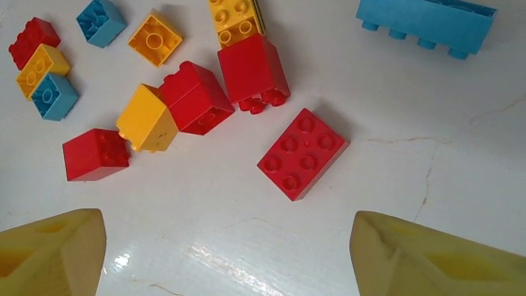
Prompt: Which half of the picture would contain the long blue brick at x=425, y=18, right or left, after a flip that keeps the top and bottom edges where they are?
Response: Left.

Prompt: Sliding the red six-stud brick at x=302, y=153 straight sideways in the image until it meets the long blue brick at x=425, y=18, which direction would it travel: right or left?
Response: Right.

